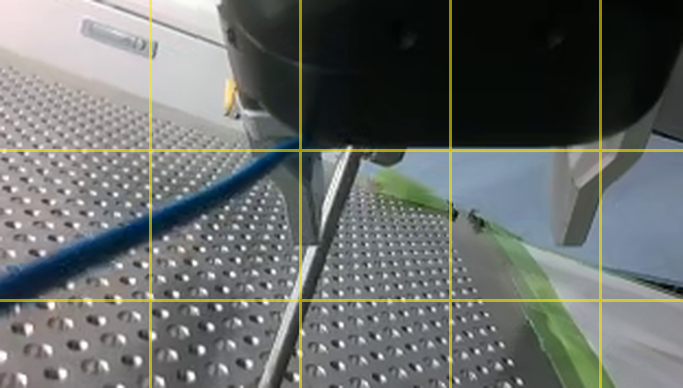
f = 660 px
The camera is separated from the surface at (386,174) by 27.0 in.
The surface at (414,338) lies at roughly 13.9 in from the camera.
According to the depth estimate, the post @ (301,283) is 9.2 in from the camera.
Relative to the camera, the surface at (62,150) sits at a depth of 17.7 in.
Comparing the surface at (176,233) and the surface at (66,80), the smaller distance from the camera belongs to the surface at (176,233).
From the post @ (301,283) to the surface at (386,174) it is 18.1 in.
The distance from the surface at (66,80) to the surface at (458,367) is 18.4 in.
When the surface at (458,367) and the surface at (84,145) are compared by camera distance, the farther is the surface at (84,145).
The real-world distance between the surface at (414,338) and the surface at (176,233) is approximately 5.7 in.
